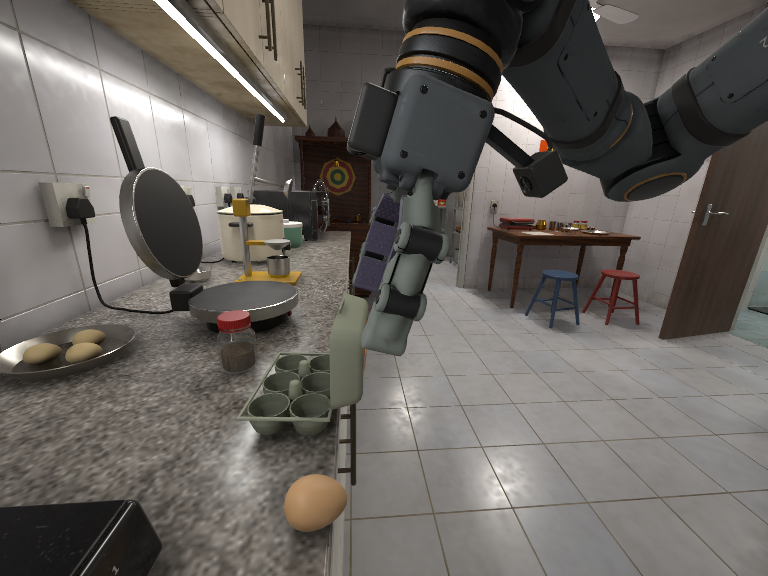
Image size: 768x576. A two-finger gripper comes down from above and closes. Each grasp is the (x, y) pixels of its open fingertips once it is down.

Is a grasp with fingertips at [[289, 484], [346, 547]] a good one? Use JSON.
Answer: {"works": true}

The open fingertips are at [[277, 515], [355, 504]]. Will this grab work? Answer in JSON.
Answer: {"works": true}

